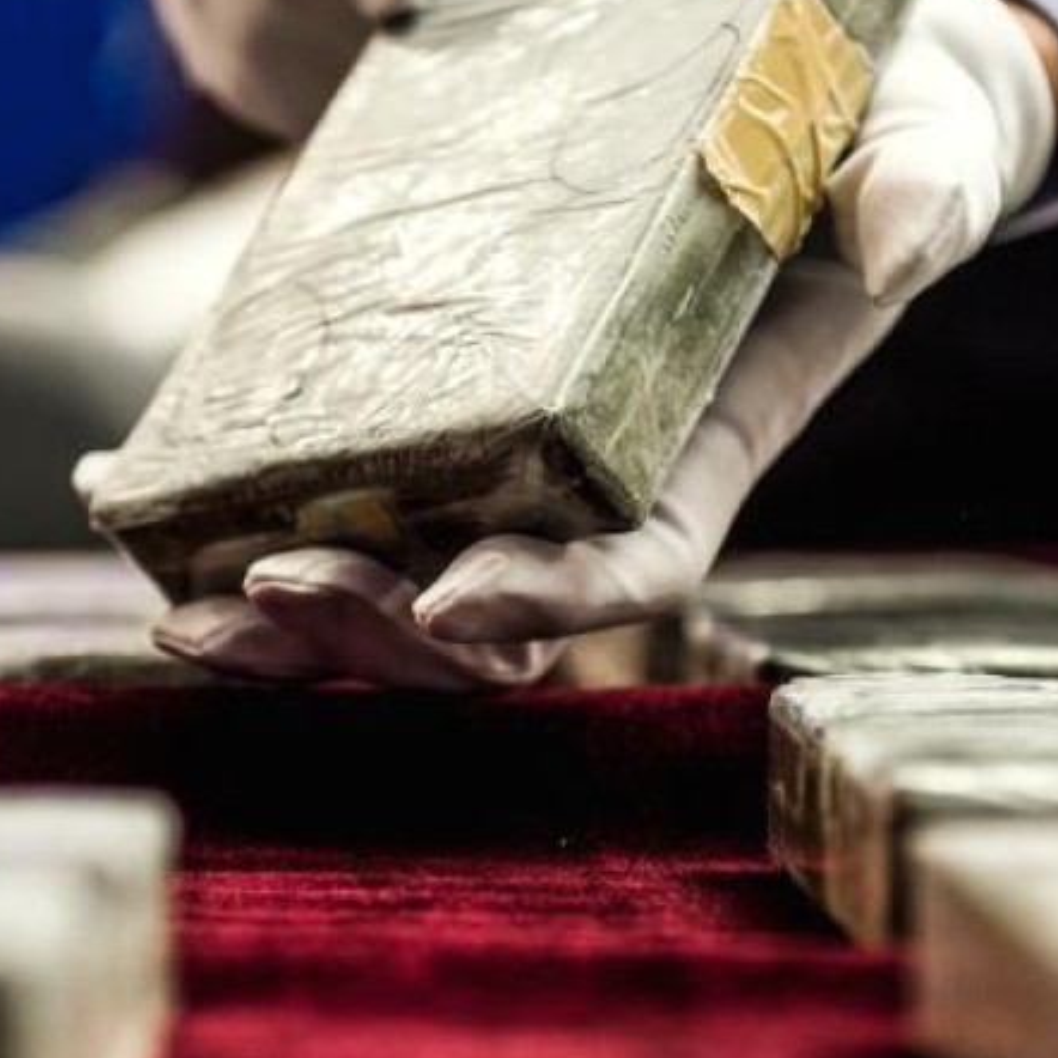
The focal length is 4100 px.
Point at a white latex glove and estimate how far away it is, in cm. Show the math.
Location: (764, 400)
Edges: (259, 678), (1049, 84)
Size in pixels = √((1049 − 259)² + (678 − 84)²) = 988 px
Actual size ≈ 19.0 cm
Distance from the camera = focal length × actual size / size in pixels = 4100 × 19.0 / 988 = 78.8 cm
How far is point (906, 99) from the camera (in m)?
0.809
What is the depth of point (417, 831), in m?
0.783
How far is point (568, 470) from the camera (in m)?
0.721
